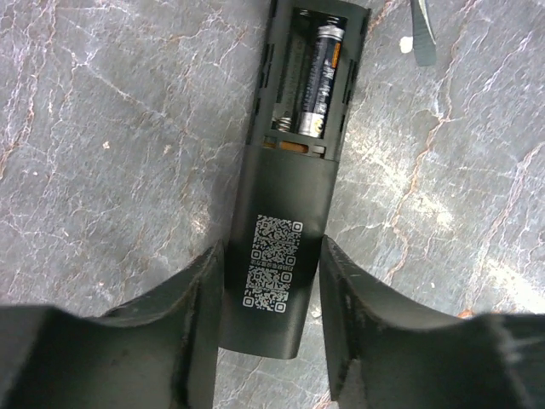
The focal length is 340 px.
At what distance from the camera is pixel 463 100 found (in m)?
0.145

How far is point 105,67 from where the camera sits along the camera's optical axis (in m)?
0.138

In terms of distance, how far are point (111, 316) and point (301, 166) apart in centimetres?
8.6

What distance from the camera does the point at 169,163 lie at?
0.478 ft

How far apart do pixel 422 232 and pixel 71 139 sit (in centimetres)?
16.2

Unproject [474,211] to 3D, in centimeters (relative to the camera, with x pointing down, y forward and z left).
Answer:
(0.3, 15.4, -9.1)

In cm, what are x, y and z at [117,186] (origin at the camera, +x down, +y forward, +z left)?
(-0.8, 14.6, 7.0)

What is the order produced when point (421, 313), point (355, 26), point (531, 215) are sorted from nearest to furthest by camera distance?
point (421, 313)
point (355, 26)
point (531, 215)

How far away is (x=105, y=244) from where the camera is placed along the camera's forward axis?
150 mm

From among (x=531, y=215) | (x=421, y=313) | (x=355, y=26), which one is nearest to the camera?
(x=421, y=313)

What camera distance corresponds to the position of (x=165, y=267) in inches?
6.02

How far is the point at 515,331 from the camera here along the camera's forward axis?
0.108 feet

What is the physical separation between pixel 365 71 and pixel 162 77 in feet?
0.283

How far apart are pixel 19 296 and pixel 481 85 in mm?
229

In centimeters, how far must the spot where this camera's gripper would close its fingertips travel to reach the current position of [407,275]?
6.6

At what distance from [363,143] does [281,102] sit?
4.1 cm

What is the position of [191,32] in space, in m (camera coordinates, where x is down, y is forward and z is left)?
(-0.072, 0.137, 0.036)

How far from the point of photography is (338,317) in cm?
10.0

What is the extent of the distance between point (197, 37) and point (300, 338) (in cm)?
13.6

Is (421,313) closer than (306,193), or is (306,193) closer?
(421,313)

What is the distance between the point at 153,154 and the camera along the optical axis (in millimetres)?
145

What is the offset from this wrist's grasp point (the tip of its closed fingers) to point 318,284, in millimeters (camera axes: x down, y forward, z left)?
(18, 8, -21)

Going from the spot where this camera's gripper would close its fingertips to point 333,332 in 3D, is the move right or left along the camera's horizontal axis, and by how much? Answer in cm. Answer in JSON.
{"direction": "right", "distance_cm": 2.1}

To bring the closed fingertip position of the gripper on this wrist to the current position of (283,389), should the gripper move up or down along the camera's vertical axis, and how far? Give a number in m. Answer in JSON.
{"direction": "down", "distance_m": 0.072}

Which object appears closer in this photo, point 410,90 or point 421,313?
point 421,313

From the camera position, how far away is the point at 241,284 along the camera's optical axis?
13.8 cm
